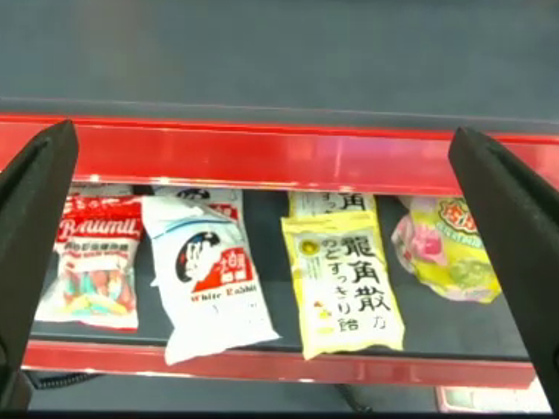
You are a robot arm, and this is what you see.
[request] In the picture, would the snack bag seen at (351, 317) be moved right or left to get to the red edge strip?
[reply] left
[request] With the gripper camera view in mind, would the snack bag seen at (351, 317) be narrower than 7 centimetres?
[reply] no
